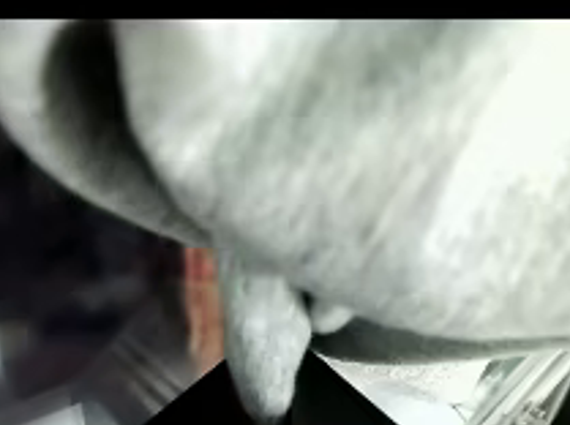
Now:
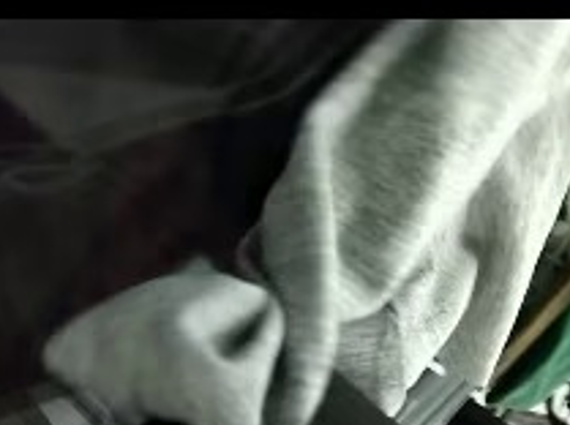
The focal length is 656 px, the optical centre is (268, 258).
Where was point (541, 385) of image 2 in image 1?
out of view
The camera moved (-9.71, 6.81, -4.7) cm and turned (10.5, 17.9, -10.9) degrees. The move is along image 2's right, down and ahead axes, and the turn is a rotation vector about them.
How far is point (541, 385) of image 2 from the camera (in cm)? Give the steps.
Same point in image 1: out of view, so can't triangulate
Depth ~ 88.3 cm
